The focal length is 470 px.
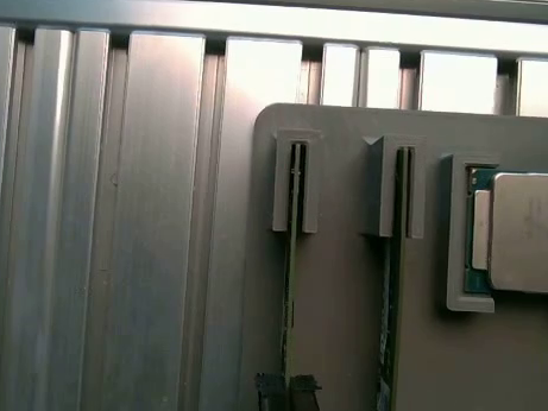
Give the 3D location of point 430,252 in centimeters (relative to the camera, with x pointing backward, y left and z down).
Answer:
(-18.1, -6.0, 1.8)

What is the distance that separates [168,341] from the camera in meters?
0.187

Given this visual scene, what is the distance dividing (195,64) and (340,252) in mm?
96

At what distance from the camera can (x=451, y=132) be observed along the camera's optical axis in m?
0.184

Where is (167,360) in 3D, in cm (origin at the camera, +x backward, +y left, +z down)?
(-18.7, 4.3, 6.2)

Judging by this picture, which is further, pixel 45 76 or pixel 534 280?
pixel 45 76

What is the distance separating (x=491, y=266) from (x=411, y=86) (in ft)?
0.257

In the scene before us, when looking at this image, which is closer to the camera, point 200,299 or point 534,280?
point 534,280

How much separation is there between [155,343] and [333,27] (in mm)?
148

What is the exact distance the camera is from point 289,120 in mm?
185

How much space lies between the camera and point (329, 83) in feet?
0.628

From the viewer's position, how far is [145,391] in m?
0.186

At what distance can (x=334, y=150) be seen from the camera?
18.4cm

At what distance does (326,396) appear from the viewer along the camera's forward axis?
17.9 cm

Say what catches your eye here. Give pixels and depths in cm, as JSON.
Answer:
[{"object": "ram", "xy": [293, 272], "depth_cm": 16.1}, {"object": "grey holder", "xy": [504, 391], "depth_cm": 18.0}, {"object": "processor chip", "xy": [543, 233], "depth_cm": 16.9}]

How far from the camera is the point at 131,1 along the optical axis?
19.2 cm

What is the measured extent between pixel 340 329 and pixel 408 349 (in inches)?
1.06
